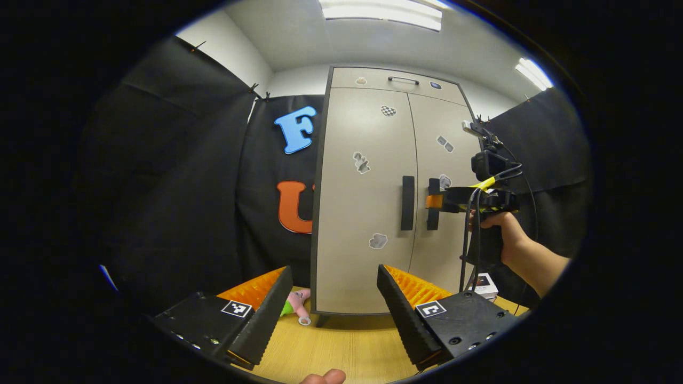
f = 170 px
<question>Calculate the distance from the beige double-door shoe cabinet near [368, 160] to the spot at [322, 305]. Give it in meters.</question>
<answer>0.476 m</answer>
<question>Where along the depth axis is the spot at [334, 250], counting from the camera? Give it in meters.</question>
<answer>0.397 m</answer>
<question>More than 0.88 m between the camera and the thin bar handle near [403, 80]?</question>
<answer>no</answer>
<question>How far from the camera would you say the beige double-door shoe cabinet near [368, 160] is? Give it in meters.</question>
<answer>0.406 m</answer>
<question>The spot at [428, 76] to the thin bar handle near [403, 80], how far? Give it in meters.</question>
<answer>0.133 m</answer>
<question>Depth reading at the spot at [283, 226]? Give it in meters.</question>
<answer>0.852 m</answer>
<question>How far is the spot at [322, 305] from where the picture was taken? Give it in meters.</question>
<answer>0.393 m</answer>
